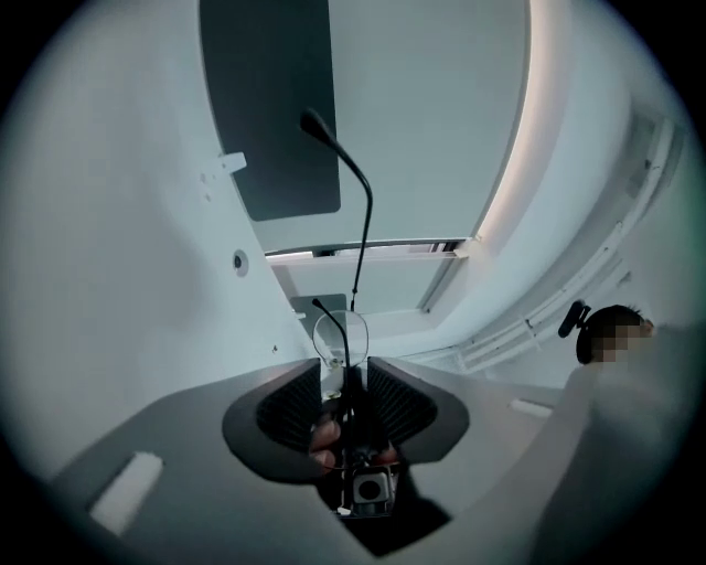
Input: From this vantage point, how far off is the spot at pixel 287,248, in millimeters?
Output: I'd estimate 709 millimeters.
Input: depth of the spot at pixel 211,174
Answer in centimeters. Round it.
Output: Its depth is about 23 centimeters.
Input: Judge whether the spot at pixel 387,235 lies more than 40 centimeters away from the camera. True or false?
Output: True.
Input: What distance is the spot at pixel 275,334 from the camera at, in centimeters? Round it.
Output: That's 53 centimeters.
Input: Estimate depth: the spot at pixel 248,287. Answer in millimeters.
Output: It's about 390 millimeters away.
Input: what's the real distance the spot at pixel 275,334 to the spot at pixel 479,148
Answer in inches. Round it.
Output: That's roughly 38 inches.
